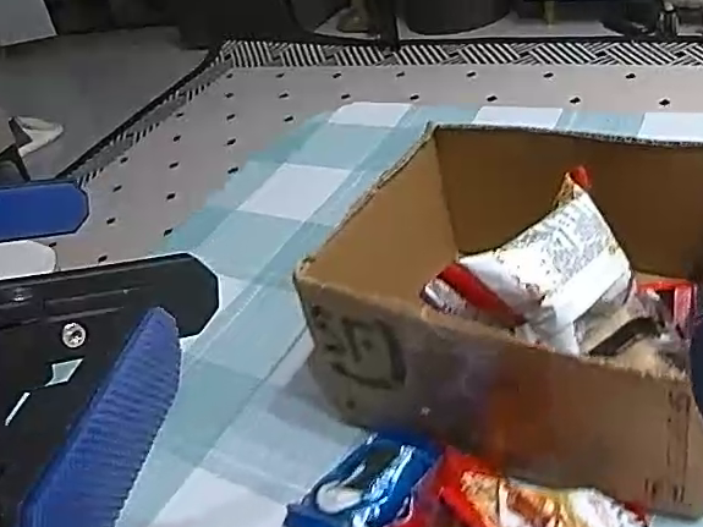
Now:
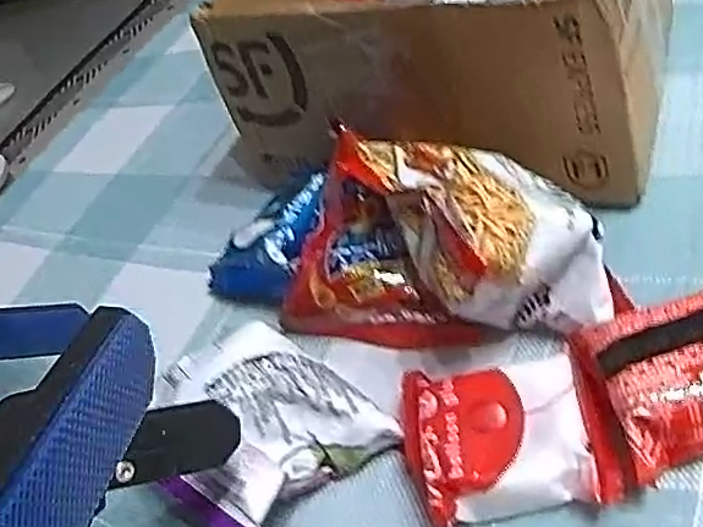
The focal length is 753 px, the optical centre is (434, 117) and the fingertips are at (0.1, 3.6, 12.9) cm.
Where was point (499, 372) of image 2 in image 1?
out of view
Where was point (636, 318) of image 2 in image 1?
out of view
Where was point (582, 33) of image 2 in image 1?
[691, 404]
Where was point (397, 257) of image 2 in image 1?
out of view
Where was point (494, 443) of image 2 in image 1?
out of view
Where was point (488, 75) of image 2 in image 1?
[590, 408]
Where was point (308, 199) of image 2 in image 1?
[396, 478]
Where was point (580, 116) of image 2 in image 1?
[670, 457]
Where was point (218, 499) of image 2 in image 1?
out of view
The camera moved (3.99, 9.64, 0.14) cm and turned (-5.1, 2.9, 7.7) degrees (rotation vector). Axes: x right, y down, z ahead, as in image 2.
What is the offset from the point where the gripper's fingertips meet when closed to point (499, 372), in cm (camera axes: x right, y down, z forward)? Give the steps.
Match in image 1: out of view, so can't triangulate
Estimated depth ≈ 22.5 cm
Right of the camera ≈ 2.0 cm
Down from the camera ≈ 7.9 cm
From the fingertips = (right, down, depth) − fingertips = (2.0, 7.9, 22.5) − (0.1, 3.6, 12.9) = (1.9, 4.3, 9.6) cm
Would the fingertips close on that exact spot? no
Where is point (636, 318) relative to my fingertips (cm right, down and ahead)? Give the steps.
Match in image 1: out of view, so can't triangulate
Estimated depth ≈ 22.3 cm
Right of the camera ≈ 6.3 cm
Down from the camera ≈ 6.3 cm
From the fingertips = (right, down, depth) − fingertips = (6.3, 6.3, 22.3) − (0.1, 3.6, 12.9) = (6.2, 2.7, 9.4) cm
Would the fingertips close on that exact spot? no
